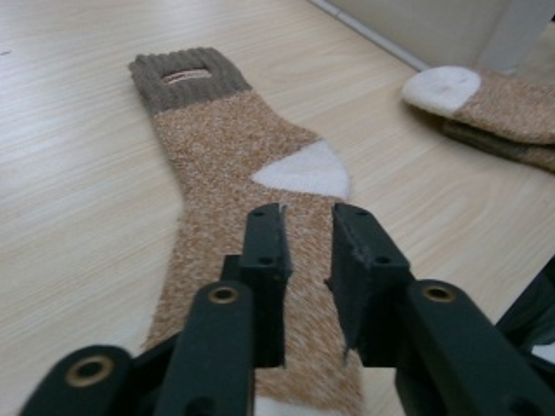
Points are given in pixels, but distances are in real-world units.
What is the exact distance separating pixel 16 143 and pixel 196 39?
195 mm

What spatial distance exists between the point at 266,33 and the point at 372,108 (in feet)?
0.488

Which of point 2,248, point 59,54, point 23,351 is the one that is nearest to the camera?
point 23,351

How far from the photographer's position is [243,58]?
1.140 ft

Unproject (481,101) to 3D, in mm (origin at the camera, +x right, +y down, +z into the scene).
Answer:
(157, -82, 288)

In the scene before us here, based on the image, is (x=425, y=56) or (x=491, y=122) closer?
(x=491, y=122)

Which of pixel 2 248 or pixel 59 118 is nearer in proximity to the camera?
pixel 2 248

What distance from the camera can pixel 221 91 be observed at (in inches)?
12.02

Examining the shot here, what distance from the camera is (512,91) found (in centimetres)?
31.3

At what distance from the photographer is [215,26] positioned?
0.383 metres

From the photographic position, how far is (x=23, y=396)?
0.487 feet

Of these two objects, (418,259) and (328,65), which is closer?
(418,259)

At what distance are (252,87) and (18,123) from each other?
0.567 feet

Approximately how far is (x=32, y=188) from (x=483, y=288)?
26.8 centimetres

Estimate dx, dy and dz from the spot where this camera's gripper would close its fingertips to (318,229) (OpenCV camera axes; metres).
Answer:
(0.014, 0.006, 0.111)

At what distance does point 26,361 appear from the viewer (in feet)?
0.513

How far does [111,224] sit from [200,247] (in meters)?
0.052

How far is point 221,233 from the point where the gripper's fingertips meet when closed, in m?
0.107

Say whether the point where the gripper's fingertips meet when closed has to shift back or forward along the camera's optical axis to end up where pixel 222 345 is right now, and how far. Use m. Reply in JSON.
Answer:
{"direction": "back", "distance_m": 0.055}

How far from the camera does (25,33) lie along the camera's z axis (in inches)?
12.76

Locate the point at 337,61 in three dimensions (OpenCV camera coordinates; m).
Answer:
(0.059, -0.145, 0.370)

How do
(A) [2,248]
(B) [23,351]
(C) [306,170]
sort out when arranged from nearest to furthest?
(B) [23,351] → (A) [2,248] → (C) [306,170]

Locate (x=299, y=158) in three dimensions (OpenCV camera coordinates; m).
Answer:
(0.015, -0.034, 0.261)

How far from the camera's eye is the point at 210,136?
267 mm

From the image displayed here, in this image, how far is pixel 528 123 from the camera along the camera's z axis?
0.288 metres

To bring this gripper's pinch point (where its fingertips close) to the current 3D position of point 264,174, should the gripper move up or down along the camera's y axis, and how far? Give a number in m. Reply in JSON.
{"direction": "up", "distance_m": 0.029}

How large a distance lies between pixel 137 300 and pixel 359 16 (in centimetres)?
37.8
